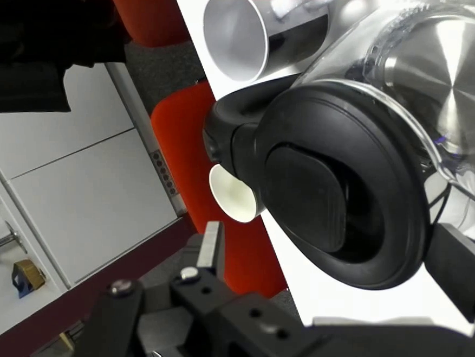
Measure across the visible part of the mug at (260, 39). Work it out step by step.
Actual size ≈ 12.4 cm
Edge pixels: (205, 39), (324, 39)
Size in pixels = 324 - 205 = 119 px
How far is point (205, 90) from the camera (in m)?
0.689
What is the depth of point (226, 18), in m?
0.377
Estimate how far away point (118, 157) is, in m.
2.045
